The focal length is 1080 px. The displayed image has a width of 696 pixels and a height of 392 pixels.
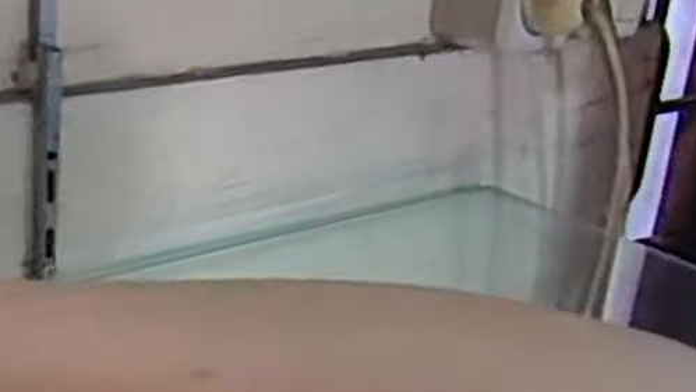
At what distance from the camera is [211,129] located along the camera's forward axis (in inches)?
19.00

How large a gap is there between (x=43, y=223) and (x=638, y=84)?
1.388 ft

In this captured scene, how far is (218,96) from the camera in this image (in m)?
0.48

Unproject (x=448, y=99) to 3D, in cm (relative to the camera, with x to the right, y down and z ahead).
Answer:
(5.4, -5.2, 59.5)

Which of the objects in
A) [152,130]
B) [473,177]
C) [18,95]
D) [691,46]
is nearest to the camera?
[18,95]

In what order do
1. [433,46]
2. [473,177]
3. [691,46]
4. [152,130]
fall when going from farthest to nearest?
[691,46]
[473,177]
[433,46]
[152,130]

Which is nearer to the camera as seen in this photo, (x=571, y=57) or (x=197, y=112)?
(x=197, y=112)

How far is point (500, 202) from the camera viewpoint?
64.8 cm

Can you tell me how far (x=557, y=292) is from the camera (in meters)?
0.72

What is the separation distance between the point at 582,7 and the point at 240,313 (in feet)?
1.17

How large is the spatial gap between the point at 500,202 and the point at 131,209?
261 millimetres

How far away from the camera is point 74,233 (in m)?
0.45

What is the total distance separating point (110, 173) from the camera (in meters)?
0.46

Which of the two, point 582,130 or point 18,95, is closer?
point 18,95

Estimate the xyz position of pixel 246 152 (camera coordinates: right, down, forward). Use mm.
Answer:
(-47, -20, 494)

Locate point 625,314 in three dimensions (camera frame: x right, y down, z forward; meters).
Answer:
(0.254, 0.109, 1.026)

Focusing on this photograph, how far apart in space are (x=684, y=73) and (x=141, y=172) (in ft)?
2.09

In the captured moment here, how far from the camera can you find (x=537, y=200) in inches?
26.80

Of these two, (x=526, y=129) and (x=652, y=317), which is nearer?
(x=526, y=129)

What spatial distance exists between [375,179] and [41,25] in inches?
8.40

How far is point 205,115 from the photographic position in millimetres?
480

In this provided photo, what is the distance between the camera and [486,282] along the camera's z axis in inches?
26.72

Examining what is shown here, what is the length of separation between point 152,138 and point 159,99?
0.02 meters
